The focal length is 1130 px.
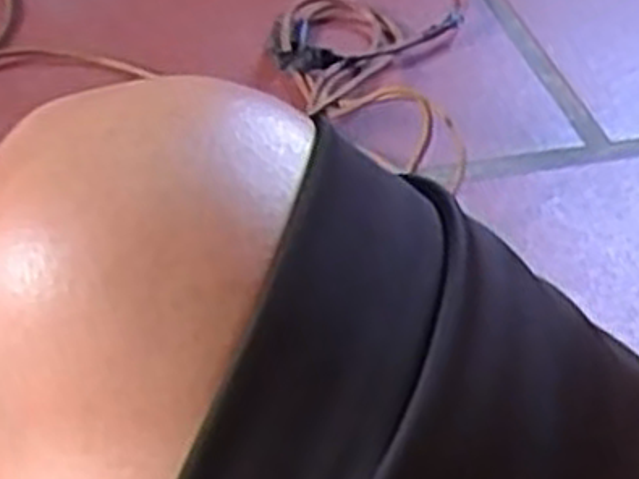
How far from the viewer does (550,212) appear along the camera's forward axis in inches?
34.60

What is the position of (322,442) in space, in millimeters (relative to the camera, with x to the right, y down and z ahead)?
(1, 39, 221)

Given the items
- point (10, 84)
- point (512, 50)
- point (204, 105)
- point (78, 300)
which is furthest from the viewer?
point (512, 50)

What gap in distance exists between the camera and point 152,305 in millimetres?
214

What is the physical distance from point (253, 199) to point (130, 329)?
36 millimetres

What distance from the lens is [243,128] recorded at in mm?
236

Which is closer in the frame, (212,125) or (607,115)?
(212,125)

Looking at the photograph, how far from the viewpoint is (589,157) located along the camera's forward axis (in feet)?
3.048

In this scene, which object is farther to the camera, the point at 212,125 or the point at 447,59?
the point at 447,59

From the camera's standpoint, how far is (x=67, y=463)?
0.226 m

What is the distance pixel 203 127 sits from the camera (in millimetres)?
231

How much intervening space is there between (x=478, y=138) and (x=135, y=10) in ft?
1.155

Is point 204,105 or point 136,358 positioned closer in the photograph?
point 136,358

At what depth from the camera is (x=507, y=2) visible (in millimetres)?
1066

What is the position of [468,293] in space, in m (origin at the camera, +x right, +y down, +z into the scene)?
(0.032, 0.012, 0.247)

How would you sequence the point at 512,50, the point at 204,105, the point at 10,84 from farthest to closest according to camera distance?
1. the point at 512,50
2. the point at 10,84
3. the point at 204,105

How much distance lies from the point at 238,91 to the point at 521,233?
636 mm

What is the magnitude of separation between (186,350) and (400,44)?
841 millimetres

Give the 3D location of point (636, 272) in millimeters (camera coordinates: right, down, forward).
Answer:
(230, 24, 833)

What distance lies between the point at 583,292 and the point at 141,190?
2.114ft

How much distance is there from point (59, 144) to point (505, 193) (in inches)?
27.01

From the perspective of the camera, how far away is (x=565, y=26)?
41.53 inches

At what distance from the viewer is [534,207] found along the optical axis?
88.0cm
